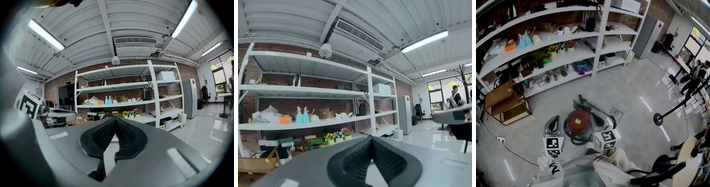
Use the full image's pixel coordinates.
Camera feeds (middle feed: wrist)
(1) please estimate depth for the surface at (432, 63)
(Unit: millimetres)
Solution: 2293 mm.
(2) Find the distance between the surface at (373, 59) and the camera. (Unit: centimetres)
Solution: 214.0 cm.
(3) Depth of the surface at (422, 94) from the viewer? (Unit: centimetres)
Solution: 414.1 cm.
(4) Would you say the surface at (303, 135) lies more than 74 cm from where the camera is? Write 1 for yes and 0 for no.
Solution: 1
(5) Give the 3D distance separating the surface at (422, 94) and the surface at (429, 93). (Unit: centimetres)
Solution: 53.9 cm.
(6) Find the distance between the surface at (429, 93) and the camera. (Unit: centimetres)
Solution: 392.7 cm.
